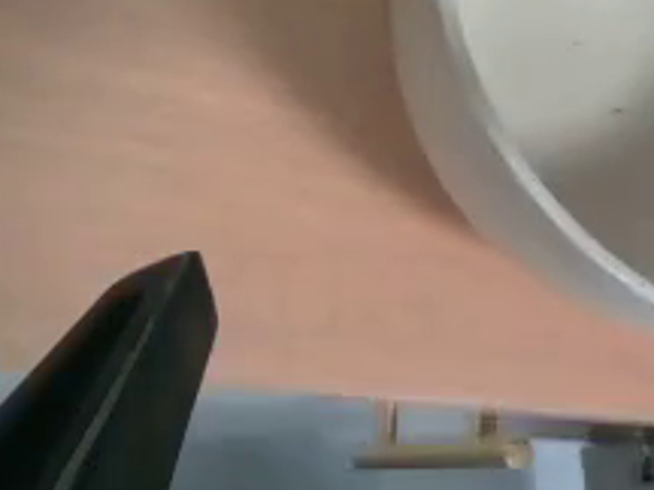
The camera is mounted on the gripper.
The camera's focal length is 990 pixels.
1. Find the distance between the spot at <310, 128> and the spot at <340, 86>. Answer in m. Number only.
0.014
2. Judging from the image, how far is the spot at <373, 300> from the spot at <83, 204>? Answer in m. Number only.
0.065
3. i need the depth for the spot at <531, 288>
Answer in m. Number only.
0.245
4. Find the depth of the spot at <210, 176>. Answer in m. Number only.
0.222
